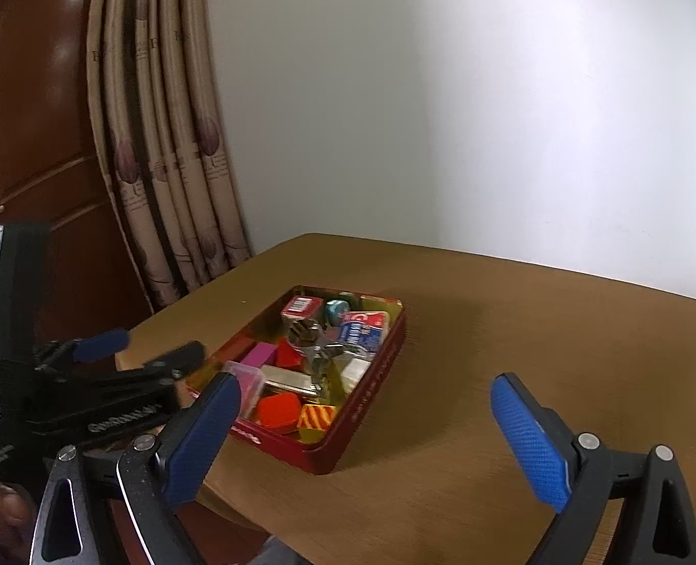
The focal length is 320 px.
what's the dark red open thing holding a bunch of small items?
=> A box or tray
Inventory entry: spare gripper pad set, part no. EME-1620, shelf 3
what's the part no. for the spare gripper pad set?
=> The part number is EME-1620.
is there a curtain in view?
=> Yes, at the left.
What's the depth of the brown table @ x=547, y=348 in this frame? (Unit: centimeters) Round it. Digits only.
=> 35
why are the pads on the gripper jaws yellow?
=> They aren't yellow, the pads on the jaws are blue.
